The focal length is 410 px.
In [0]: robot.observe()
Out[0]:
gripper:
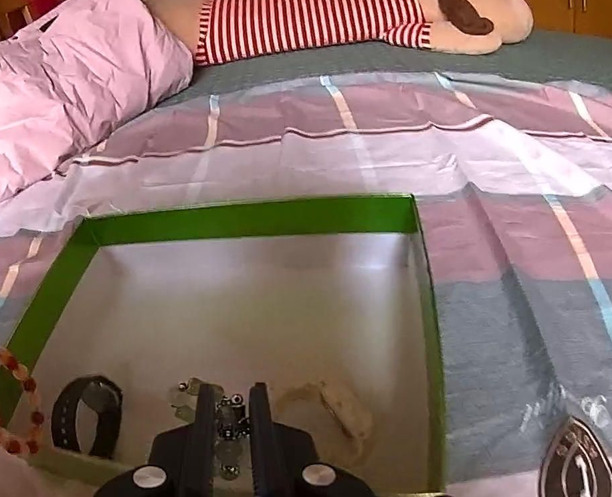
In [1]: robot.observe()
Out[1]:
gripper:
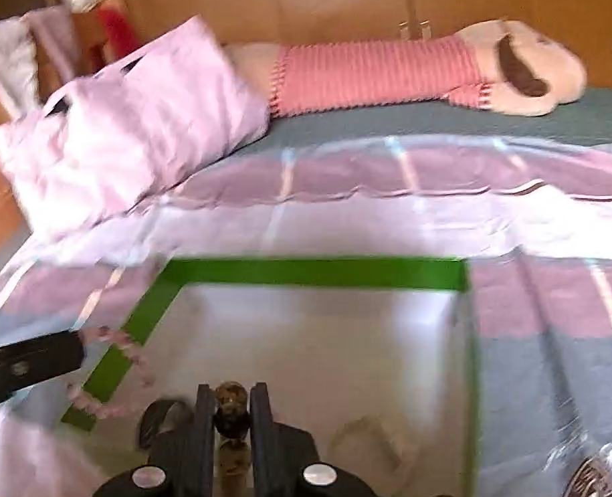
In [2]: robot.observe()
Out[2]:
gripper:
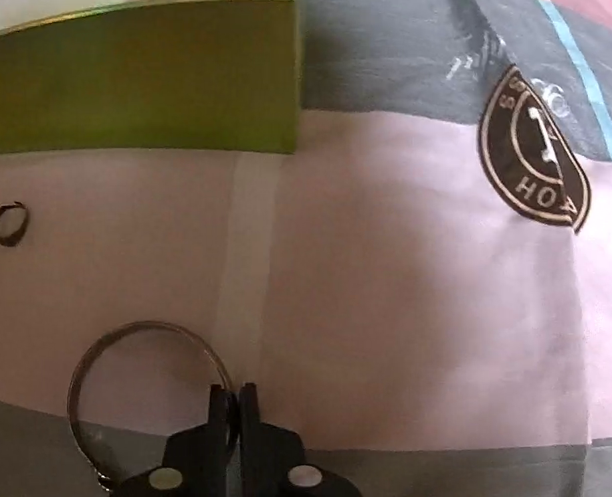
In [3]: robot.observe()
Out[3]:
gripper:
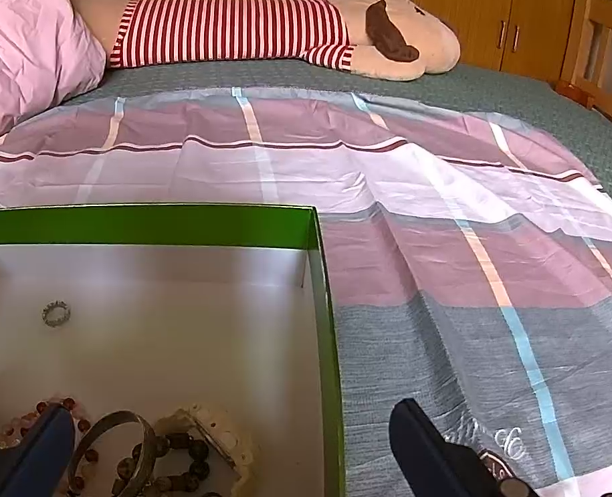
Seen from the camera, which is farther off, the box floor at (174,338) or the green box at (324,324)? the box floor
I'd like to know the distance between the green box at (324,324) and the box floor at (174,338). 114 mm
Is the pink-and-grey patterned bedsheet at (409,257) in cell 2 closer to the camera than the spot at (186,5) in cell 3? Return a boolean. true
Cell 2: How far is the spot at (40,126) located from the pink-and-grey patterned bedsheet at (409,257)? 154 mm
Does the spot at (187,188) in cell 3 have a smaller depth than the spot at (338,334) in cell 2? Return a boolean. false
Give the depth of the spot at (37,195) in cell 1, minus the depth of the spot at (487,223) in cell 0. 272 mm
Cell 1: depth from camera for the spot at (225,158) 797 mm
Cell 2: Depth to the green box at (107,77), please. 118 mm
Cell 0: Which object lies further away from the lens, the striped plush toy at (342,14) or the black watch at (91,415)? the striped plush toy
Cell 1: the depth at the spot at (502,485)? 224 mm
